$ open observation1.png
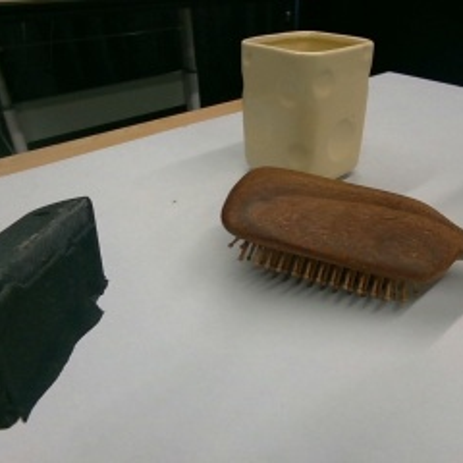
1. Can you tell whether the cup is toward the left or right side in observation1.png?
Right.
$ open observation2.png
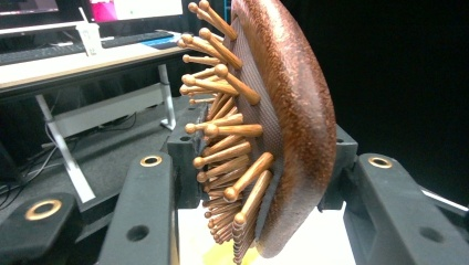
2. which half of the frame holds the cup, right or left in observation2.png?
Left.
